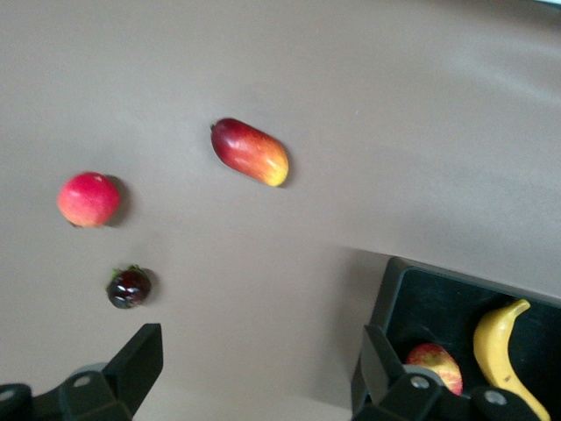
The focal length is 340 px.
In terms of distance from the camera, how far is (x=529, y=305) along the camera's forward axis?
1.610 ft

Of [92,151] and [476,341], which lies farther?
[92,151]

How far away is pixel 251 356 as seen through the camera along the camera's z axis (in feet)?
1.764

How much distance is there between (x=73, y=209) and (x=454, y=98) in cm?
55.3

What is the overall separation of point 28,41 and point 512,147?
0.732 m

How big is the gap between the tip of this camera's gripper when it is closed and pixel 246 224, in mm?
359

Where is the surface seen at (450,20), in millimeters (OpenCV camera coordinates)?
(230, -265, 461)

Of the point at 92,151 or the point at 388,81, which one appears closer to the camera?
the point at 388,81

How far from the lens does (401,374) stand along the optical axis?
0.368 ft

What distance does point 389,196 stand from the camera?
1.619ft

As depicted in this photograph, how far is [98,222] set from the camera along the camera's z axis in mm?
487

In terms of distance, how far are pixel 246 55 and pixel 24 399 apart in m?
0.485

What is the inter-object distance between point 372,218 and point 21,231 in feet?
1.847

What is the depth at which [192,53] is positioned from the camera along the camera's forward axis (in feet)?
1.629

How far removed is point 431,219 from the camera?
49.1 cm

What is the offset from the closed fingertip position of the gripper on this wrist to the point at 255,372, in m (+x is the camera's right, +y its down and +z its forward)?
(-0.034, 0.190, 0.375)

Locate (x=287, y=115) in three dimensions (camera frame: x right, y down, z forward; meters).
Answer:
(0.007, -0.144, 0.494)

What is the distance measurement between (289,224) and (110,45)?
38.0cm

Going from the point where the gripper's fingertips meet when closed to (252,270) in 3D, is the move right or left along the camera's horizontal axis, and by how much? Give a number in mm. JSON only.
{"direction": "left", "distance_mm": 37}

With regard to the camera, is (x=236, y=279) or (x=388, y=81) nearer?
(x=388, y=81)

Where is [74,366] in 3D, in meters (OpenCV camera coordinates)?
(-0.353, 0.256, 0.568)

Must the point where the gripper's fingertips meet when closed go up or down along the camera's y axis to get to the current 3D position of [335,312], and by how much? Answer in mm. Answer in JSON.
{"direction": "down", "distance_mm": 88}

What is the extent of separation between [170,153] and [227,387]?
383 mm

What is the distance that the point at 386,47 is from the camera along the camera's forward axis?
472 mm

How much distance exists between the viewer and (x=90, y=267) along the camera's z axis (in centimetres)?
54.8
